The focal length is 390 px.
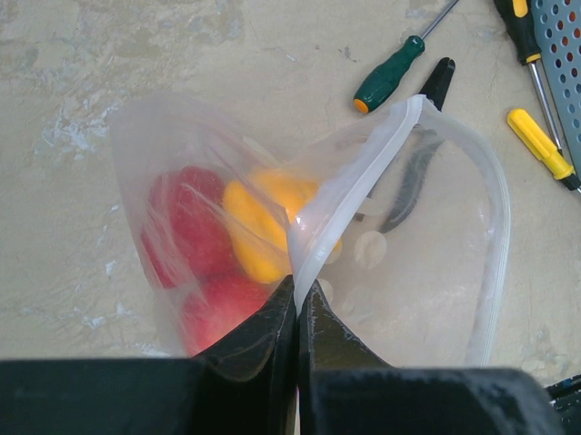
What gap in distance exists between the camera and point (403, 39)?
366mm

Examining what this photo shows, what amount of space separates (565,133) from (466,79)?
0.109 metres

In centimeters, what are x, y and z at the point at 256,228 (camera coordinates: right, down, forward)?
(-2.5, 0.8, 30.2)

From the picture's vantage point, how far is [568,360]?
1.218ft

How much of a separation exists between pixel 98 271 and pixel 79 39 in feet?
0.664

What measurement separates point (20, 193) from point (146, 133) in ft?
0.382

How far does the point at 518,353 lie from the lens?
36.9cm

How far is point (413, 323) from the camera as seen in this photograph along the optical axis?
36.1cm

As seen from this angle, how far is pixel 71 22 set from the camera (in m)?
0.354

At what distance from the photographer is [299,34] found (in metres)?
0.362

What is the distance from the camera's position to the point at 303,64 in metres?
0.362

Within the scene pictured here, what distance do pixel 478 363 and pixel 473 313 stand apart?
0.161ft

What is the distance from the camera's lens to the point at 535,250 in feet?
1.215

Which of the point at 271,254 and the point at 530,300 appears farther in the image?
the point at 530,300

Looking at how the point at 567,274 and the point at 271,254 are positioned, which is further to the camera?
the point at 567,274

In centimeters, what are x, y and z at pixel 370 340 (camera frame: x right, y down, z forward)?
(7.4, 11.3, 35.6)

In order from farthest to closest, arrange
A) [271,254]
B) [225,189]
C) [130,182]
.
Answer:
[130,182] → [225,189] → [271,254]
